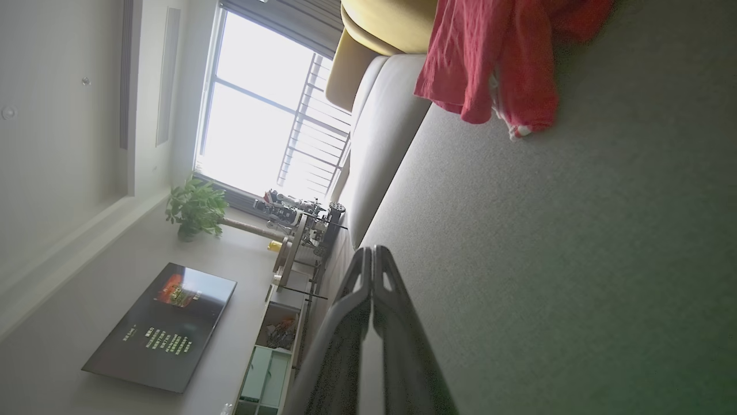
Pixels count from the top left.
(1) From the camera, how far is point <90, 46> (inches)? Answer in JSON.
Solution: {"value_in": 85}
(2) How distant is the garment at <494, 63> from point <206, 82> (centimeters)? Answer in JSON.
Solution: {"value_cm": 432}
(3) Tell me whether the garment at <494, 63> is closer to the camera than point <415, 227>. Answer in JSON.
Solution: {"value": true}
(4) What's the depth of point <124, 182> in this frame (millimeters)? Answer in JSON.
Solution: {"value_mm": 3130}
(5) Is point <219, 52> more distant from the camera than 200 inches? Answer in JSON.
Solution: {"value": false}
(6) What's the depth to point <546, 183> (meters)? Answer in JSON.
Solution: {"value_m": 0.17}
